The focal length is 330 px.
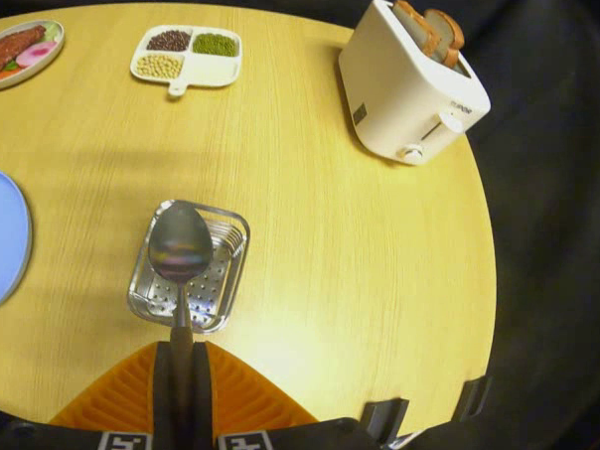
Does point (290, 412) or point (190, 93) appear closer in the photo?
point (290, 412)

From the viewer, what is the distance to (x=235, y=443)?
0.063 metres

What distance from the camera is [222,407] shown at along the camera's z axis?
0.086 meters

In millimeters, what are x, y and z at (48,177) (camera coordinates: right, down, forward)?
(-292, -68, 297)

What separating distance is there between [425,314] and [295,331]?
0.168m

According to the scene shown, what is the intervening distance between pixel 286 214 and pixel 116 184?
19.5cm

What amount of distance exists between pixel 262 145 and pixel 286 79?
0.148 metres

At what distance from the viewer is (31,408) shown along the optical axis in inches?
8.02

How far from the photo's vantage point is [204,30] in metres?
0.433

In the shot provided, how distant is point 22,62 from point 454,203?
727mm

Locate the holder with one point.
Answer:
(227,287)

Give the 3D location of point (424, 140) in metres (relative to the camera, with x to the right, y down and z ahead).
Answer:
(0.158, -0.110, 0.364)

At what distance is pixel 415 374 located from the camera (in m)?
0.337

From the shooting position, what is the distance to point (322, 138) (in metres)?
0.407

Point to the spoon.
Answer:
(180, 245)

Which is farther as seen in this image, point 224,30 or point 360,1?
point 360,1

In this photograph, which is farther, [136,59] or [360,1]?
[360,1]

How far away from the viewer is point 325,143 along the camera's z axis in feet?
1.331

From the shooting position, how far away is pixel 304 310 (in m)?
0.324
